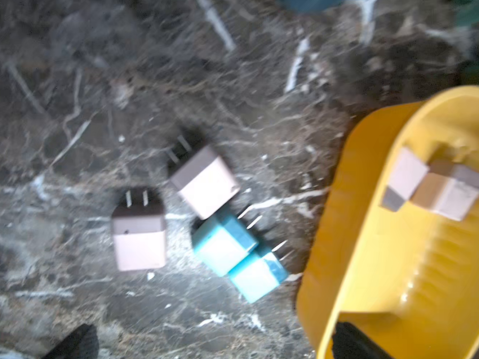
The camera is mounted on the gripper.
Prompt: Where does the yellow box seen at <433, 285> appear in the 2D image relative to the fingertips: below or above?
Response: The yellow box seen at <433, 285> appears above the fingertips in the 2D image.

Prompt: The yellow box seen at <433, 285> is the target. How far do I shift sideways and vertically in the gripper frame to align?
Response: It's 23.4 cm right and 10.6 cm down.

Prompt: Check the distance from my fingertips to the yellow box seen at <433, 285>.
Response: That's about 28.7 cm.

